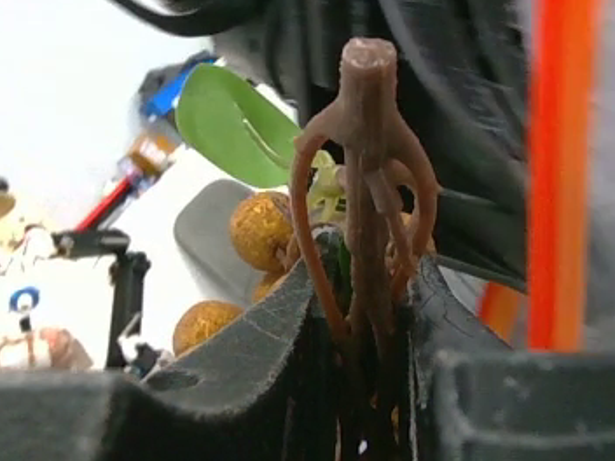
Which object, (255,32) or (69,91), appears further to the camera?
(69,91)

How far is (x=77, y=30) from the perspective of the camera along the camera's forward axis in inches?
113.80

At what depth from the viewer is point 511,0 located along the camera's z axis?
7.46 inches

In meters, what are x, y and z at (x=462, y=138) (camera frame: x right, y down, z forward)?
(0.041, -0.024, 0.178)

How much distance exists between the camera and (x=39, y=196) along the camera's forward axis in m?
2.806

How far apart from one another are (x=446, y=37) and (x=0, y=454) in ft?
0.539

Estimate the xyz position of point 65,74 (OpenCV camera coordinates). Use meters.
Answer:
(-0.963, -0.633, 2.862)

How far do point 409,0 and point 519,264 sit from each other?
0.077 m

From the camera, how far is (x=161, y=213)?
281.4 cm

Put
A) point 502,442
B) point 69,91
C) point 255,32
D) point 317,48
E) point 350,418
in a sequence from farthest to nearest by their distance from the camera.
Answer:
point 69,91, point 255,32, point 317,48, point 350,418, point 502,442

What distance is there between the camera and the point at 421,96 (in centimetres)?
18.2

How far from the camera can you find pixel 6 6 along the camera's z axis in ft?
8.951

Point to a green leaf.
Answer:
(243,126)

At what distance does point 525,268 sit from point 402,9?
0.077 meters

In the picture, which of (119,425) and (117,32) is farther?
(117,32)

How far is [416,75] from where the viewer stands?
0.180 metres

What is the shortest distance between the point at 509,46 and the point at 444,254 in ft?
0.208

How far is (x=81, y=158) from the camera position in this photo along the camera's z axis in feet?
9.528
